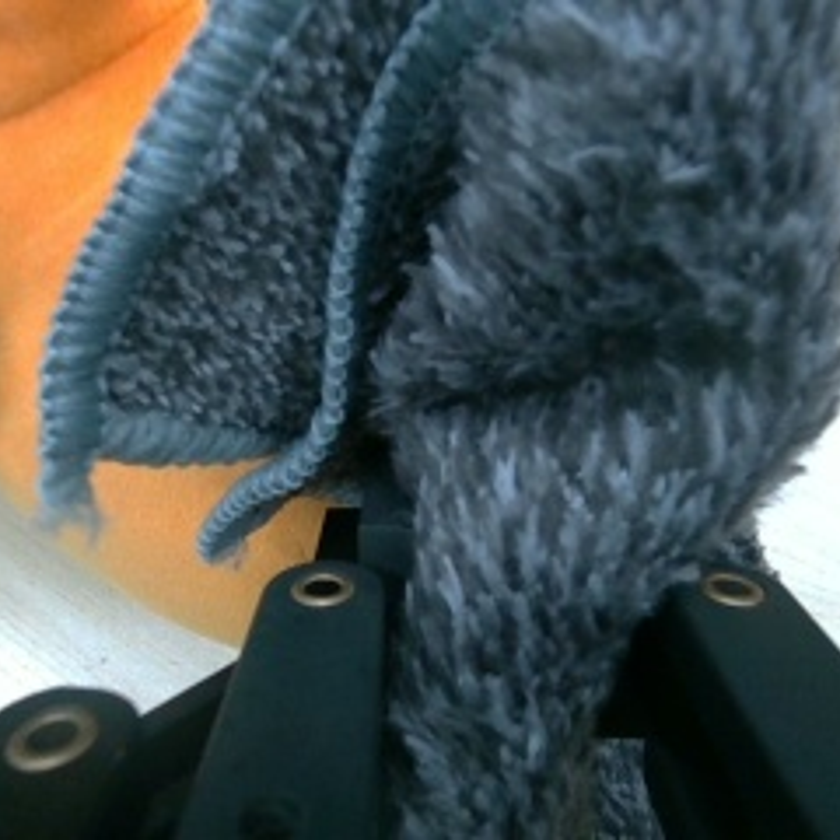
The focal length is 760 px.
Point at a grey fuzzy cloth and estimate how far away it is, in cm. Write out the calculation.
Pixel: (596, 383)
Edge pixels: (57, 322), (810, 442)
Size in pixels = √((810 − 57)² + (442 − 322)²) = 763 px
Physical size ≈ 7.5 cm
Distance from the camera = focal length × physical size ÷ size in pixels = 760 × 7.5 ÷ 763 = 7.5 cm
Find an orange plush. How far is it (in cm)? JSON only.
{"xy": [36, 117], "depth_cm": 8.5}
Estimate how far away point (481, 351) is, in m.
0.071
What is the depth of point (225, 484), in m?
0.096
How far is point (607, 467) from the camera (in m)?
0.069
